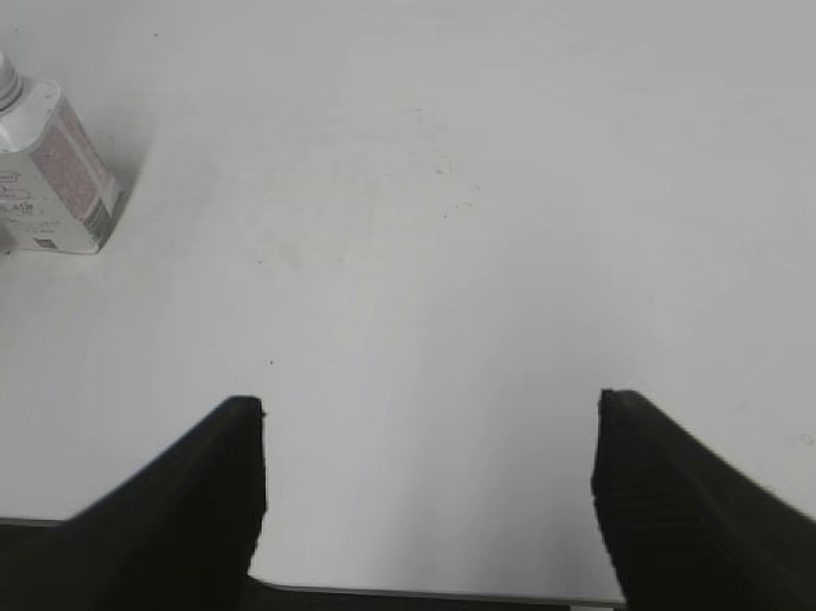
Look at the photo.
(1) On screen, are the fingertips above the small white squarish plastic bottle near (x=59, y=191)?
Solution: No.
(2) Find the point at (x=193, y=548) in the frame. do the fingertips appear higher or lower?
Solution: In the frame, the fingertips appear higher than the point at (x=193, y=548).
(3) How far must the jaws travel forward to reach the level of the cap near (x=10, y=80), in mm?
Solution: About 259 millimetres, forward only.
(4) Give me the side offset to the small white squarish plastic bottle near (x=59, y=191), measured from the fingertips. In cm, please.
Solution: Roughly 20 centimetres to the left.
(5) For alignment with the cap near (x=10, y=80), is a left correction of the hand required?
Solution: yes
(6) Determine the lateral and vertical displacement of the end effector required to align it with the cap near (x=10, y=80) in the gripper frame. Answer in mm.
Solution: It's 206 millimetres to the left and 35 millimetres up.
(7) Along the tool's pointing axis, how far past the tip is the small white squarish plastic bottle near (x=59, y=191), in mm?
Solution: Around 271 millimetres forward.
